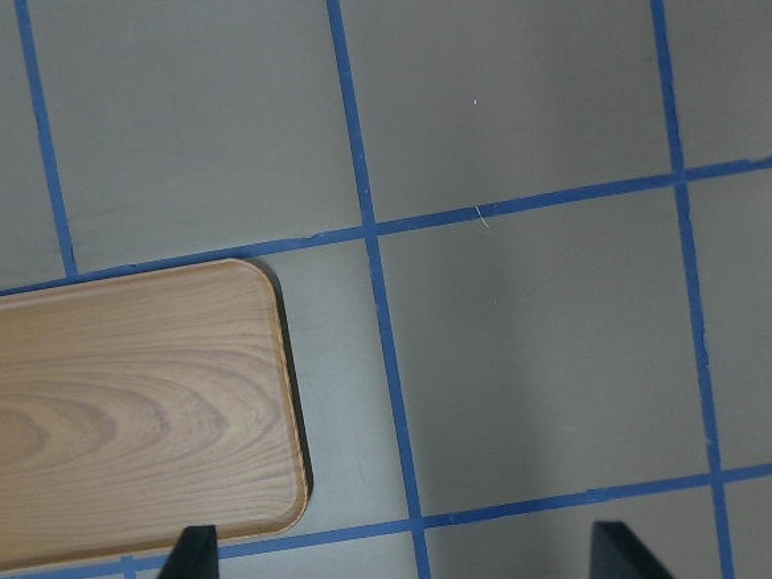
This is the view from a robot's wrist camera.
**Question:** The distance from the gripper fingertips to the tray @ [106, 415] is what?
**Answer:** about 40.3 cm

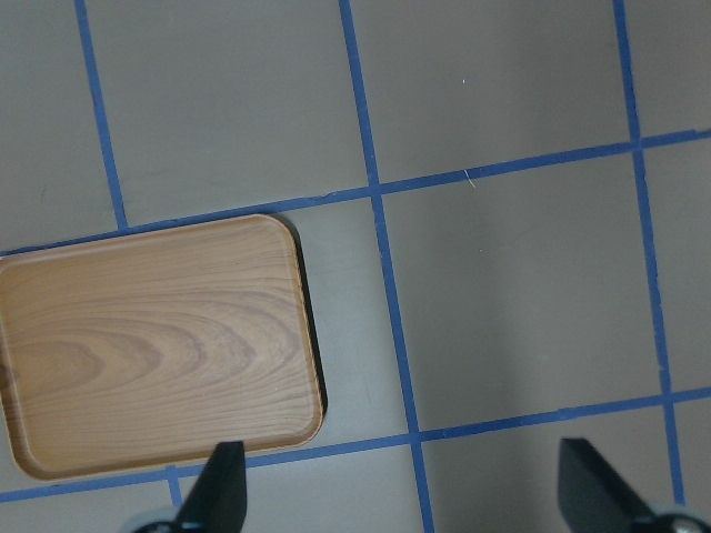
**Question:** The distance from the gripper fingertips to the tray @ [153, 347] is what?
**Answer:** about 39.9 cm

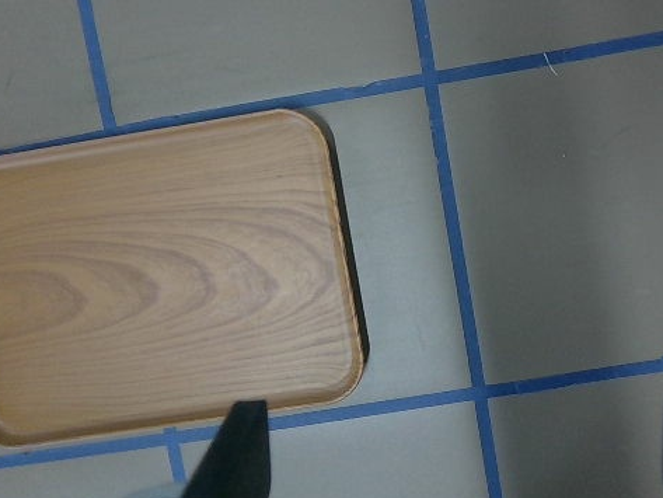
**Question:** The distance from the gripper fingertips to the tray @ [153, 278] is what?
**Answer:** about 39.6 cm

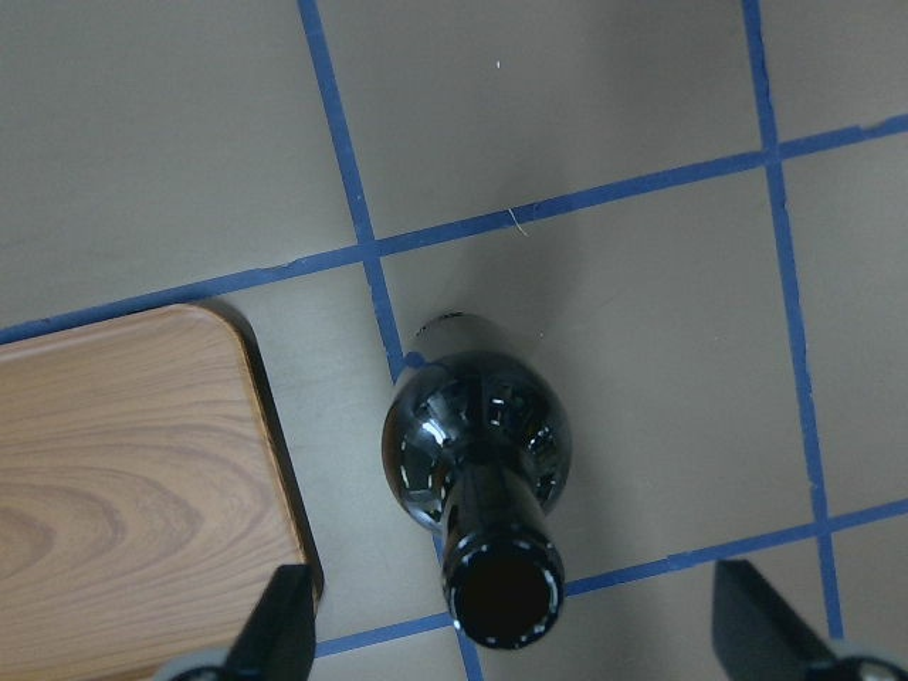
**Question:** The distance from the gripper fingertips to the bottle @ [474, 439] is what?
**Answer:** about 6.5 cm

